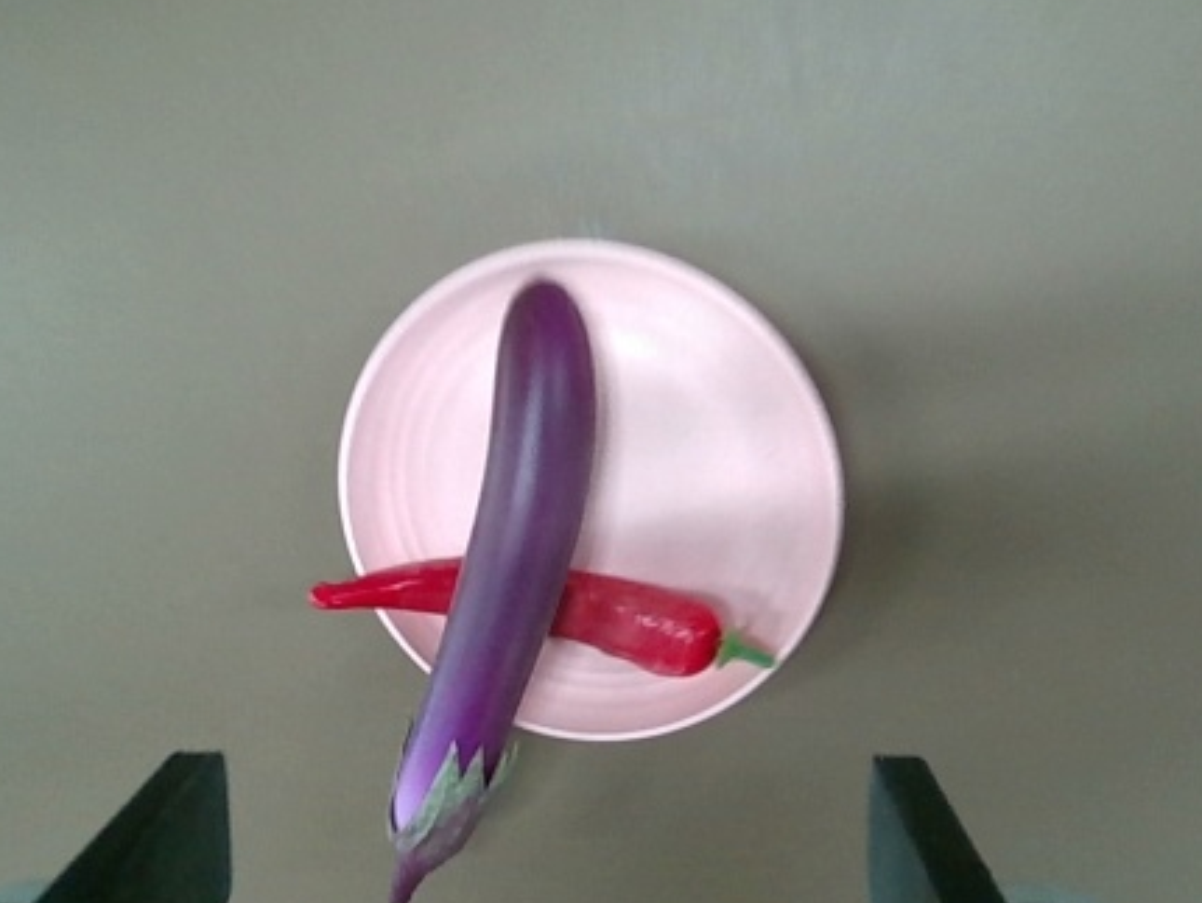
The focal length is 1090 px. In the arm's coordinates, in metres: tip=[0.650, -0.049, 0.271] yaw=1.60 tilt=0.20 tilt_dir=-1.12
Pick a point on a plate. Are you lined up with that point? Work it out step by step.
Plate: at (697, 445)
Spot straight below the gripper: (719, 408)
Error right in the picture ≈ -0.009 m
Error up in the picture ≈ -0.016 m
Picture right, in the arm's axes = (cos(yaw), sin(yaw)) = (cos(1.60), sin(1.60)) = (-0.029, 1.000)
Picture up, in the arm's axes = (-sin(yaw), cos(yaw)) = (-1.000, -0.029)
Move = error right × picture right + error up × picture up = -0.009 × (-0.029, 1.000) + (-0.016) × (-1.000, -0.029) = (0.016, -0.009) m
New position = tip + move = (0.650, -0.049) + (0.016, -0.009) = (0.666, -0.058) m
Length of the move = √(0.016² + (-0.009)²) = 0.018 m
Lined up (within 0.02 m)? 0.018 < 0.02, so yes
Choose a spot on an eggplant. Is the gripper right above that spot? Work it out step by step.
Eggplant: at (515, 529)
Spot straight below the gripper: (719, 408)
Error right in the picture ≈ -0.080 m
Error up in the picture ≈ -0.047 m
Picture right, in the arm's axes = (cos(yaw), sin(yaw)) = (cos(1.60), sin(1.60)) = (-0.029, 1.000)
Picture up, in the arm's axes = (-sin(yaw), cos(yaw)) = (-1.000, -0.029)
Move = error right × picture right + error up × picture up = -0.080 × (-0.029, 1.000) + (-0.047) × (-1.000, -0.029) = (0.049, -0.079) m
New position = tip + move = (0.650, -0.049) + (0.049, -0.079) = (0.699, -0.128) m
Length of the move = √(0.049² + (-0.079)²) = 0.093 m
Lined up (within 0.02 m)? 0.093 ≥ 0.02, so no
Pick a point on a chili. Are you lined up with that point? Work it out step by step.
Chili: at (641, 619)
Spot straight below the gripper: (719, 408)
Error right in the picture ≈ -0.031 m
Error up in the picture ≈ -0.085 m
Picture right, in the arm's axes = (cos(yaw), sin(yaw)) = (cos(1.60), sin(1.60)) = (-0.029, 1.000)
Picture up, in the arm's axes = (-sin(yaw), cos(yaw)) = (-1.000, -0.029)
Move = error right × picture right + error up × picture up = -0.031 × (-0.029, 1.000) + (-0.085) × (-1.000, -0.029) = (0.086, -0.029) m
New position = tip + move = (0.650, -0.049) + (0.086, -0.029) = (0.736, -0.078) m
Length of the move = √(0.086² + (-0.029)²) = 0.091 m
Lined up (within 0.02 m)? 0.091 ≥ 0.02, so no
